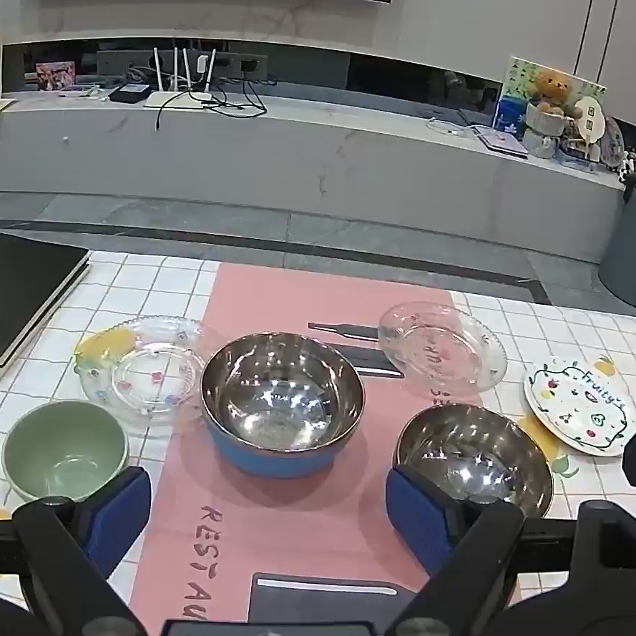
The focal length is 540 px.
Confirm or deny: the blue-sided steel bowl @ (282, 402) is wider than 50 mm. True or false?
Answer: True.
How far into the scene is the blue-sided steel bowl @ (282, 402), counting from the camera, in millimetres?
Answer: About 443 mm.
